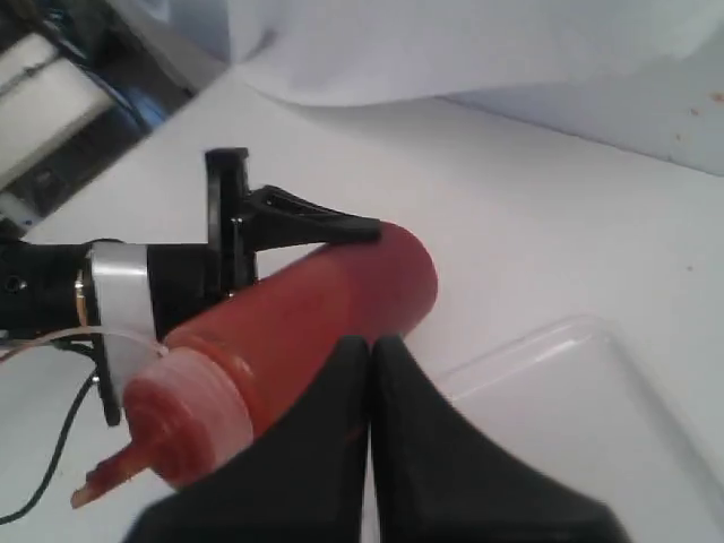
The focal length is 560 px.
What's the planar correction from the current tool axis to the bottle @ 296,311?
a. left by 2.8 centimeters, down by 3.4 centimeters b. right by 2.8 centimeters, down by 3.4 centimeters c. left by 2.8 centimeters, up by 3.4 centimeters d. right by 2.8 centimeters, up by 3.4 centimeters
a
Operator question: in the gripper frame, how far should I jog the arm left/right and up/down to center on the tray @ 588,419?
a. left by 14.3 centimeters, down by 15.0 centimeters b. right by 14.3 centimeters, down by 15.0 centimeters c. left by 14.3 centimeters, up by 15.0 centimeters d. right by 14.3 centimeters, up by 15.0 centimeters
b
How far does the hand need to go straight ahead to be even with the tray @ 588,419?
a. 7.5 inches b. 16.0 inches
a
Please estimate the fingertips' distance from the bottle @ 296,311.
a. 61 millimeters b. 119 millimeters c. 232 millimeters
b
